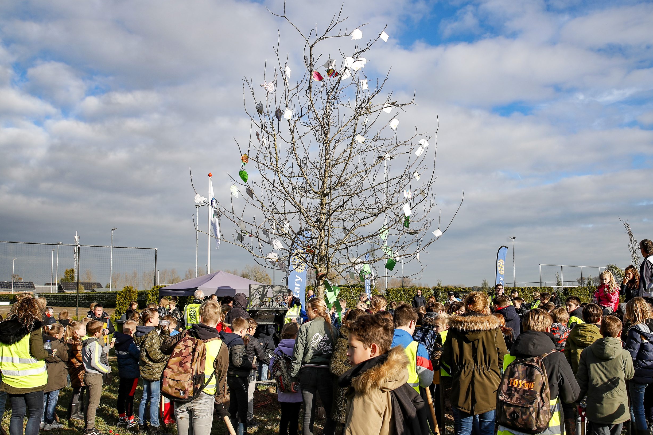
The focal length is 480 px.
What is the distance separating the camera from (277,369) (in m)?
5.27

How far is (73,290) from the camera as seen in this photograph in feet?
57.7

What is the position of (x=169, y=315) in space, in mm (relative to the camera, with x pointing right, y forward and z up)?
(-2289, 6943, -1433)

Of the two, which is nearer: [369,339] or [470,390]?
[369,339]

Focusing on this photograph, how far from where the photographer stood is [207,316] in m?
4.52

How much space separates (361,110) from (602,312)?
144 inches

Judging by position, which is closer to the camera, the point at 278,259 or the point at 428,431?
the point at 428,431

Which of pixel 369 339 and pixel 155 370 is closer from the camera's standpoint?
pixel 369 339

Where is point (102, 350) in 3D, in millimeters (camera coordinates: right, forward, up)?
(-2936, 6250, -1749)

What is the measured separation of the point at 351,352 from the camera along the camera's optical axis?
2.65 metres

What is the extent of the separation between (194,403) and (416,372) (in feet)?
6.39

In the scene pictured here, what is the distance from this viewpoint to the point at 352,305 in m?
20.7

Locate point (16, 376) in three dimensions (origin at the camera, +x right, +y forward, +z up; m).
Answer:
(-2.94, 4.53, -1.51)

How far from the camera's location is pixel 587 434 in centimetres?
587

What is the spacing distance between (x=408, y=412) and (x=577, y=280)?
30.2 meters

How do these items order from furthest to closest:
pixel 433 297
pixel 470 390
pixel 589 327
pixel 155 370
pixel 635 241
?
1. pixel 635 241
2. pixel 433 297
3. pixel 155 370
4. pixel 589 327
5. pixel 470 390

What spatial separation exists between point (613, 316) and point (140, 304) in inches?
784

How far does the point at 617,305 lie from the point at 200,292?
8.29 m

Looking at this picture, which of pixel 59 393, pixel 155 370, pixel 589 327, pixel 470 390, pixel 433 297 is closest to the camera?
pixel 470 390

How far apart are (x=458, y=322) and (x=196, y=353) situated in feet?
7.59

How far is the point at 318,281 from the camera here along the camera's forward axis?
19.0 feet

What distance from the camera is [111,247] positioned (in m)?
15.7

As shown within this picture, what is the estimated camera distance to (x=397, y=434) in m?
2.27
